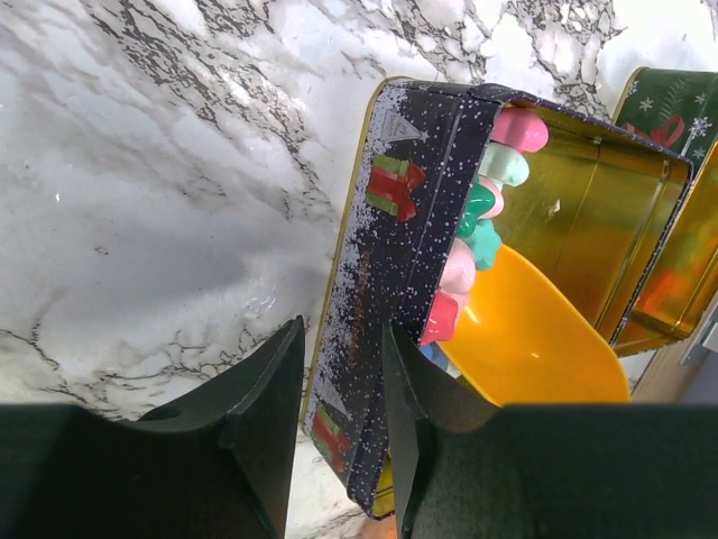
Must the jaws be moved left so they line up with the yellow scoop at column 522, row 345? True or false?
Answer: False
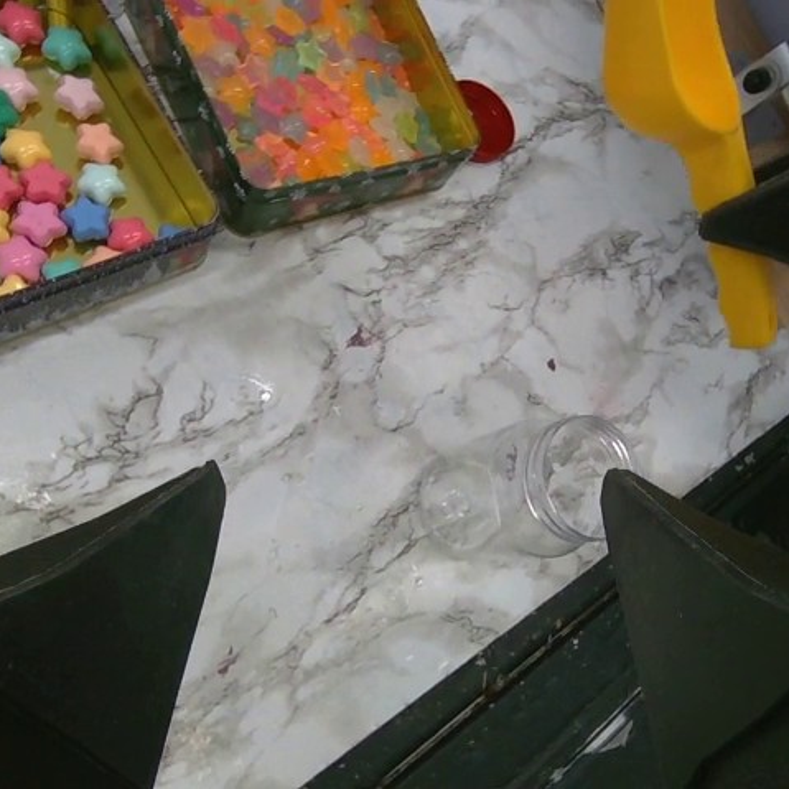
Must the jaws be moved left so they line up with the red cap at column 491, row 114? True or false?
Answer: False
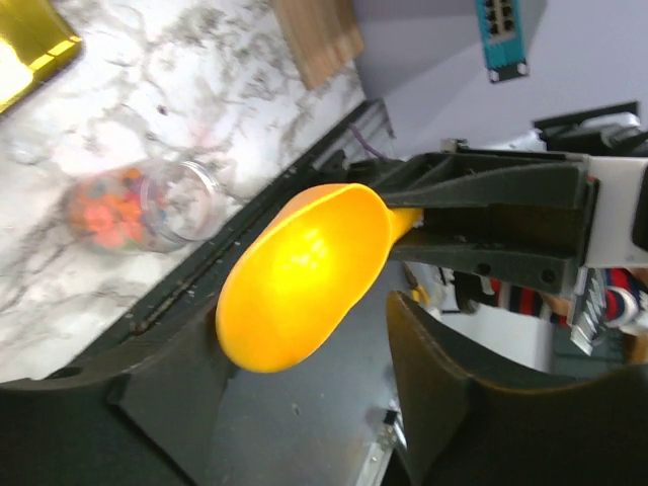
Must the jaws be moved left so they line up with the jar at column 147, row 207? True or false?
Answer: True
